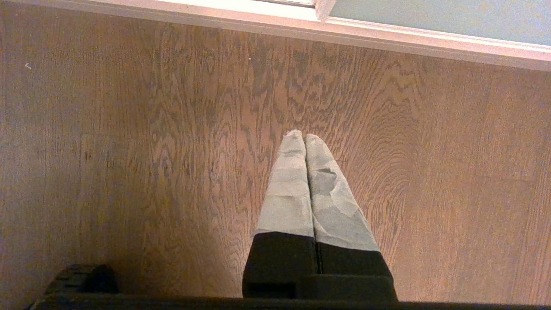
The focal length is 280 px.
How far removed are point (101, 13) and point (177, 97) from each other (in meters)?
0.196

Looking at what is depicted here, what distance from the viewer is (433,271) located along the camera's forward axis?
0.581 meters

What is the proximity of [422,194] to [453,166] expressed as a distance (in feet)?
0.267

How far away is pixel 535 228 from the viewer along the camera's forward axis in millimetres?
578

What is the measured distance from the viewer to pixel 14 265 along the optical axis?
1.800 feet

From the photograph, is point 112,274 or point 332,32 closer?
point 332,32

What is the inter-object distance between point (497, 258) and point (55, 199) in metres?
0.909

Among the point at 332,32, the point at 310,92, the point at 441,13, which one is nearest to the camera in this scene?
the point at 441,13

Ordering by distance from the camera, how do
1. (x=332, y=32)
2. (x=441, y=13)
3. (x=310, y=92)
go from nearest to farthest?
(x=441, y=13), (x=332, y=32), (x=310, y=92)

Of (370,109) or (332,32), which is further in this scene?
(370,109)

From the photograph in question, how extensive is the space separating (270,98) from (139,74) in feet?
0.804

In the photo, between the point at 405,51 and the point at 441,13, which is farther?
the point at 405,51

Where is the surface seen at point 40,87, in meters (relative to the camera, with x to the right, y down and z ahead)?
(-0.434, -0.128, 0.508)

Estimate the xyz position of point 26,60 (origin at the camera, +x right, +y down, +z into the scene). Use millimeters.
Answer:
(-453, -176, 501)

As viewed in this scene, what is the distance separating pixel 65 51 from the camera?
1.645 feet

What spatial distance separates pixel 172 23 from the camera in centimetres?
49.9

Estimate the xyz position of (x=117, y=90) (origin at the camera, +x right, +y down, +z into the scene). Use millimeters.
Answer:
(-295, -123, 513)

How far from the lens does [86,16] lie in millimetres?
494

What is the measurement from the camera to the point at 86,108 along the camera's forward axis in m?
0.516

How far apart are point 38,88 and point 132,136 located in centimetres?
18.8

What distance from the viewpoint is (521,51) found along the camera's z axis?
0.455 meters

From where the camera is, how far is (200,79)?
20.27 inches

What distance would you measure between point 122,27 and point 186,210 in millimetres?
358
